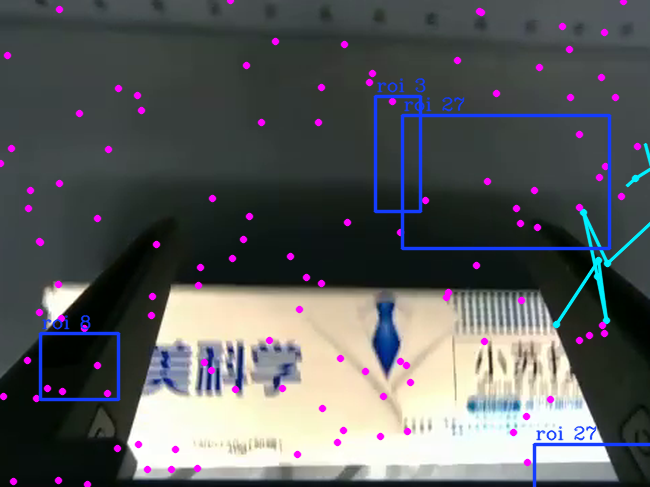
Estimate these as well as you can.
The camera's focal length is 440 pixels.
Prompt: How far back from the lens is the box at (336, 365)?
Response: Approximately 5.7 inches.

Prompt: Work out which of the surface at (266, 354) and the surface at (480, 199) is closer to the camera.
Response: The surface at (266, 354).

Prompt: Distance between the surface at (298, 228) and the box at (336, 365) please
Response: Approximately 2.9 inches.

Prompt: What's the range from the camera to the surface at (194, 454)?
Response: Approximately 5.4 inches.

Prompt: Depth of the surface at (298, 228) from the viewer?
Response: Approximately 7.9 inches.

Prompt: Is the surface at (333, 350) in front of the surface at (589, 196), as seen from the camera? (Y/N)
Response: Y.

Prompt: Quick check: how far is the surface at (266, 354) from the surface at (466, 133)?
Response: Approximately 5.7 inches.

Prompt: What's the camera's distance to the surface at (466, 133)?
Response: Approximately 8.6 inches.

